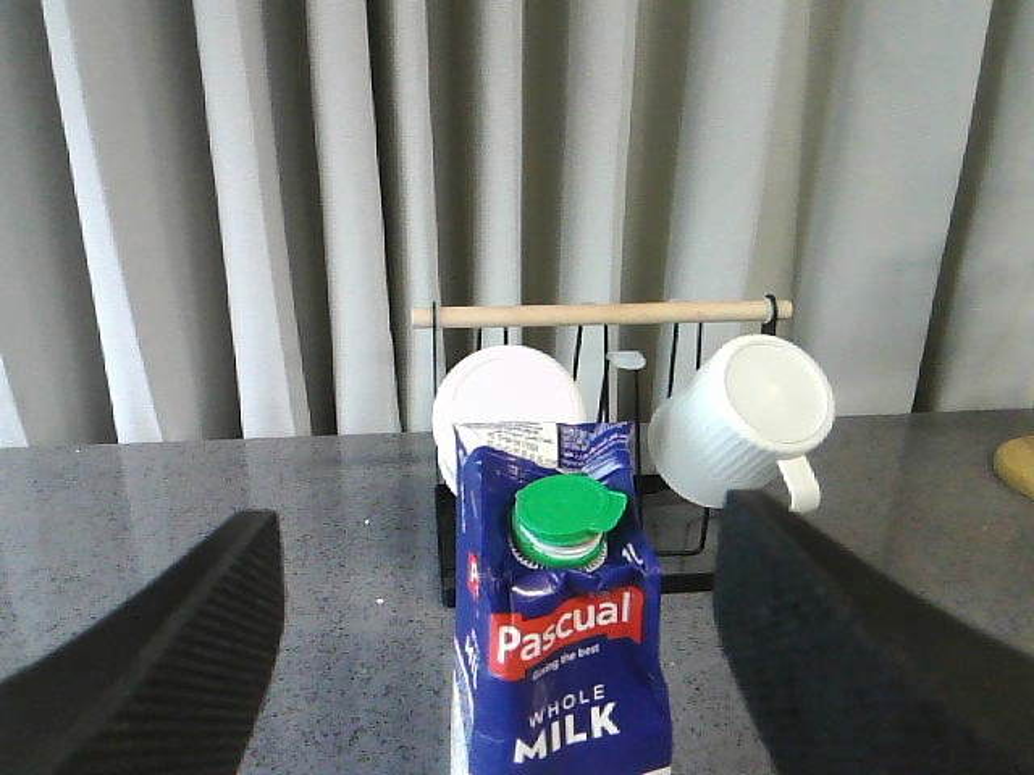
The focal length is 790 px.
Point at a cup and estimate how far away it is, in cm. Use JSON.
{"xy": [752, 412], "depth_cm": 43.8}
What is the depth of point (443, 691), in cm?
43.1
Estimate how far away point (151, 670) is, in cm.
7.3
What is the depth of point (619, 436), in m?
0.278
